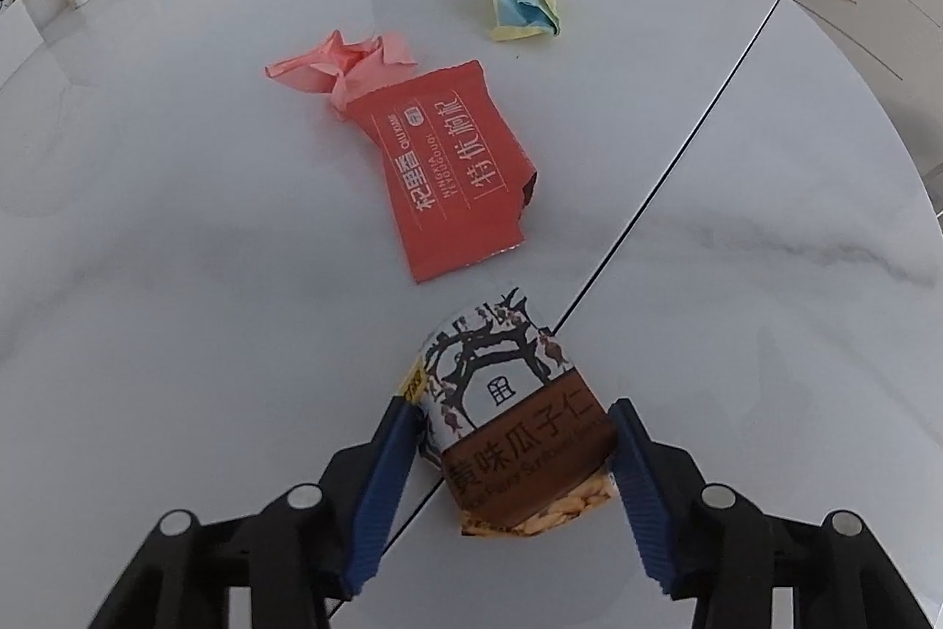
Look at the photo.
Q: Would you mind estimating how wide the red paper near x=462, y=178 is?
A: 4.7 centimeters
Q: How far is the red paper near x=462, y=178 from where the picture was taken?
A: 14.8 centimeters
